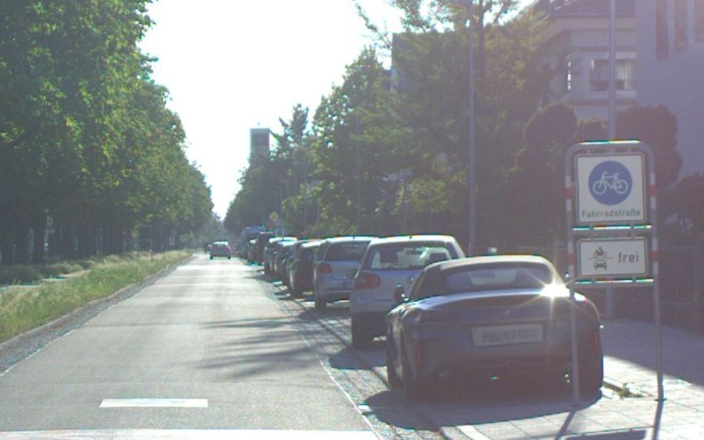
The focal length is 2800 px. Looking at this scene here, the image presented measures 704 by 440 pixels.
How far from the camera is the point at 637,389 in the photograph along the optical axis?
2669 centimetres

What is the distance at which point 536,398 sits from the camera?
2628 centimetres

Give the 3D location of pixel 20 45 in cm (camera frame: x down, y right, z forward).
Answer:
(-335, -639, 5384)

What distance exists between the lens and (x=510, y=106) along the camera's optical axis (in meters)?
74.7

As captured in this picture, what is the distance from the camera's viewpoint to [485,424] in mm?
23180

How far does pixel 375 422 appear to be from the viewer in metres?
24.1

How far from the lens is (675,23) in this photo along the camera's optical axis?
6085cm

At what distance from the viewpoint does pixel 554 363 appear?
25.8 metres

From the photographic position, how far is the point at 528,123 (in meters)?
71.4

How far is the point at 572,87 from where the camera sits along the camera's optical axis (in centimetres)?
7313

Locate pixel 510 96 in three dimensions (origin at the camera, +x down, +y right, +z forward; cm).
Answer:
(-312, 405, 7164)
